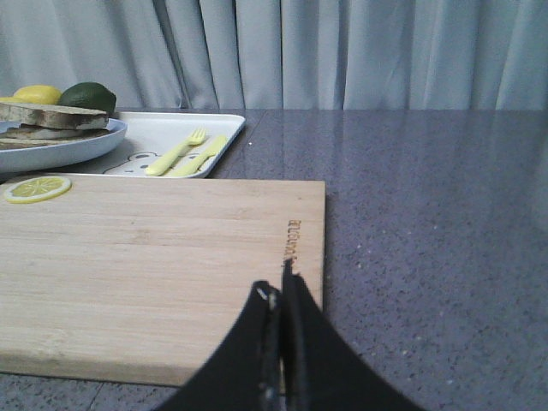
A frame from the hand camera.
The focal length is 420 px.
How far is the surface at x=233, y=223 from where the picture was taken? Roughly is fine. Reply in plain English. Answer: Around 343 millimeters.
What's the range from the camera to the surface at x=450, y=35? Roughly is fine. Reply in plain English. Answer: Estimated at 655 millimeters.
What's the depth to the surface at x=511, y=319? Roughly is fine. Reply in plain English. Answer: Looks like 258 millimeters.
